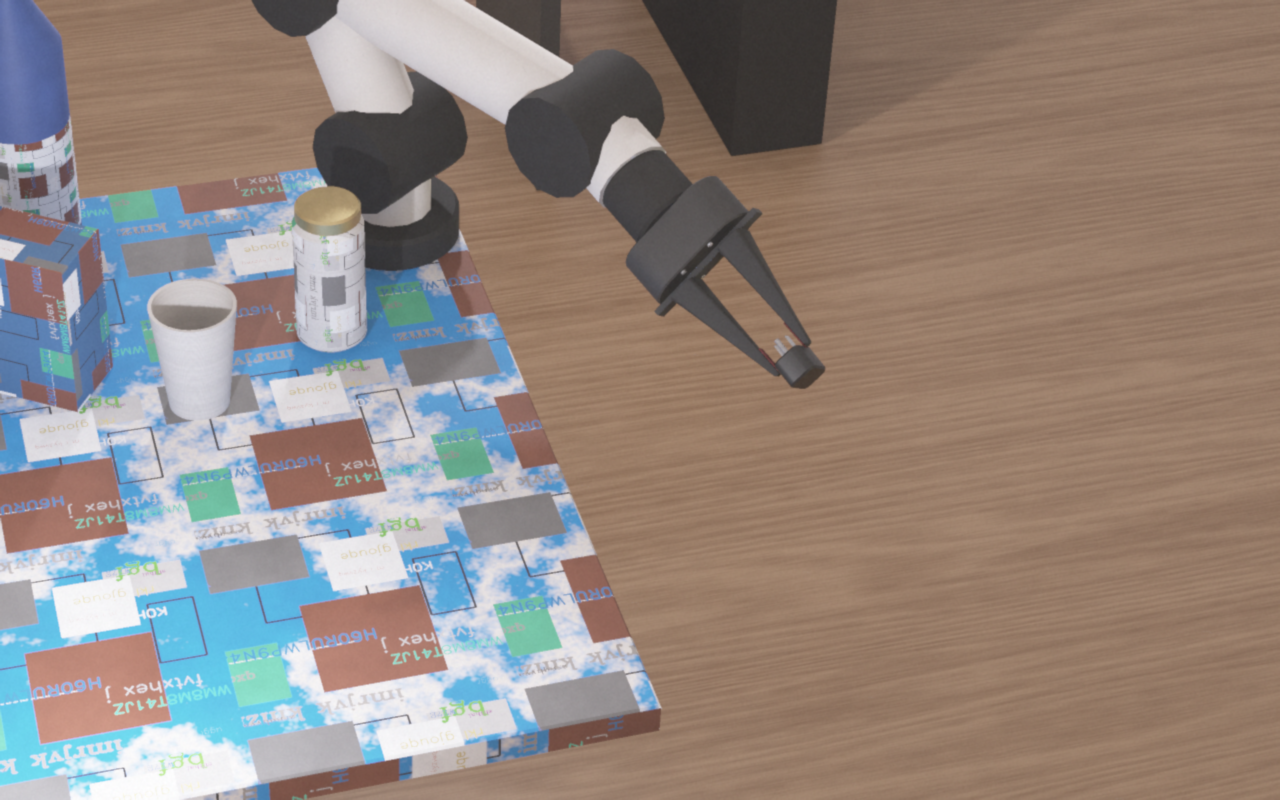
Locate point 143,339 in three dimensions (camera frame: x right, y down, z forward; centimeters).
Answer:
(-45.0, -5.5, 239.2)

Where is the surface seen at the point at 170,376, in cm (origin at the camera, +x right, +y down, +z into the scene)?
(-40.5, -2.0, 227.9)

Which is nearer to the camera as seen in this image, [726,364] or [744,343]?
[744,343]

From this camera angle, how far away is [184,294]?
229.3 cm

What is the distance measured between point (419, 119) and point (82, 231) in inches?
13.57

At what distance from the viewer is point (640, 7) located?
468.7cm

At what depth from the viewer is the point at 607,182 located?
2.321 meters

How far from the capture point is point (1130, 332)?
402.3 centimetres

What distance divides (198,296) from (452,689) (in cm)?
45.5

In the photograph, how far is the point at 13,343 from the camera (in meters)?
2.281

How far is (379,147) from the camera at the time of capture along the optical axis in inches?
94.44

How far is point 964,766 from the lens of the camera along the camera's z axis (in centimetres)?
331.8

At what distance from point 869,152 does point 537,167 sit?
2.074m

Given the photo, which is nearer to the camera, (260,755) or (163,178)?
(260,755)

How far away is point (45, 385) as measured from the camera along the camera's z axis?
2.301 meters

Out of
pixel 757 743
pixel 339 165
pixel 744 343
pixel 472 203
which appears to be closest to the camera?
pixel 744 343

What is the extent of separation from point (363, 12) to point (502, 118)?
0.514ft
